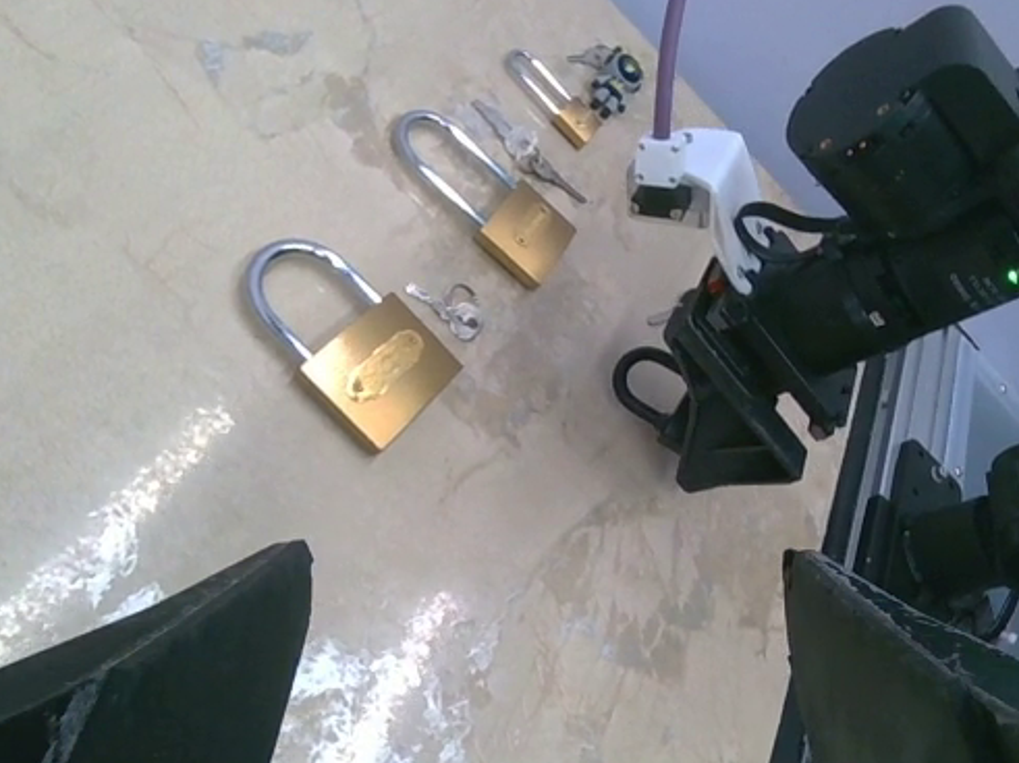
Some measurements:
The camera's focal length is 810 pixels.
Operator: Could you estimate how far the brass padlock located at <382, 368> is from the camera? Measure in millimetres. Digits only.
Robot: 368
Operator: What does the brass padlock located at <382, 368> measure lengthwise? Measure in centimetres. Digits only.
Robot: 10.0
